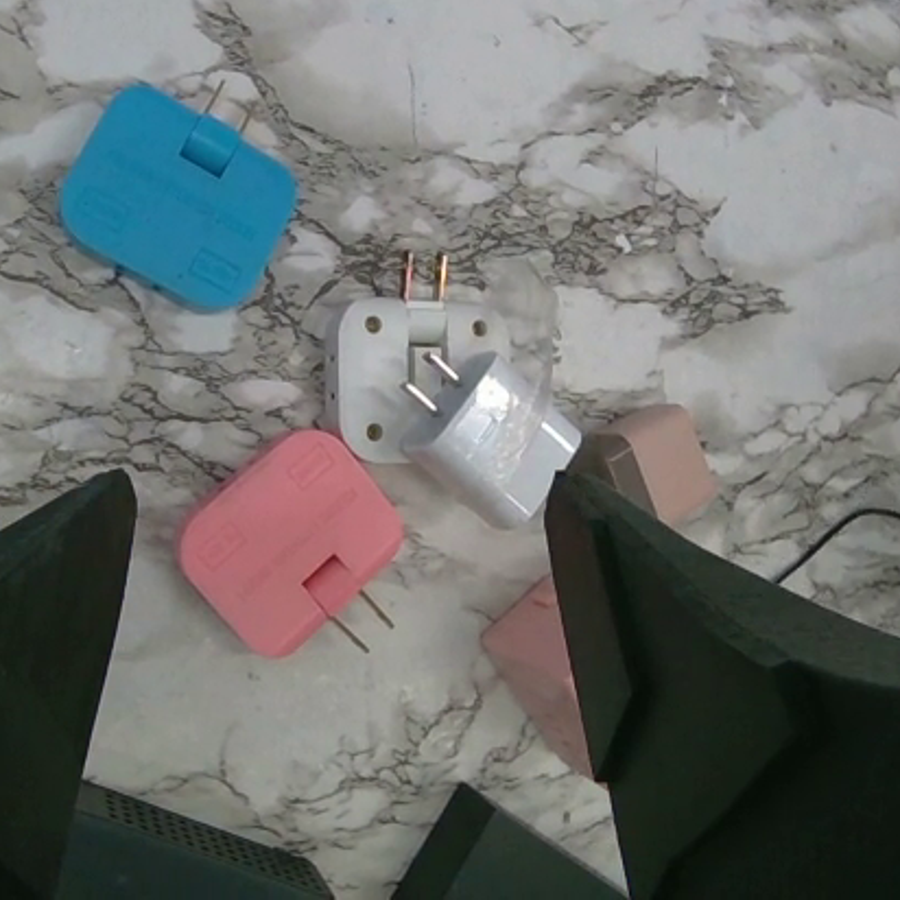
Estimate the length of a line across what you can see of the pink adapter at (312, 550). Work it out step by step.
Actual size ≈ 6.3 cm
Edges: (230, 623), (379, 492)
Size in pixels = √((379 - 230)² + (623 - 492)²) = 198 px
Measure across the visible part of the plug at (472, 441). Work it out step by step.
Actual size ≈ 4.2 cm
Edges: (440, 481), (523, 379)
Size in pixels = √((523 - 440)² + (481 - 379)²) = 132 px
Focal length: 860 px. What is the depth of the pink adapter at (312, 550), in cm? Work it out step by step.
Depth = focal length × actual size / size in pixels = 860 × 6.3 / 198 = 27.4 cm
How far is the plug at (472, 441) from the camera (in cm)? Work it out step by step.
Depth = focal length × actual size / size in pixels = 860 × 4.2 / 132 = 27.4 cm
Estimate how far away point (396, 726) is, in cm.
30.1
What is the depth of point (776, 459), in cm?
37.1
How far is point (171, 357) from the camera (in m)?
0.279
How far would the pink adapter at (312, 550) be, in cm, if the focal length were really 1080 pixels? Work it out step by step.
Depth = focal length × actual size / size in pixels = 1080 × 6.3 / 198 = 34.4 cm
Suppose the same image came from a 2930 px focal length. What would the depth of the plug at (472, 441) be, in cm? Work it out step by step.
Depth = focal length × actual size / size in pixels = 2930 × 4.2 / 132 = 93.2 cm
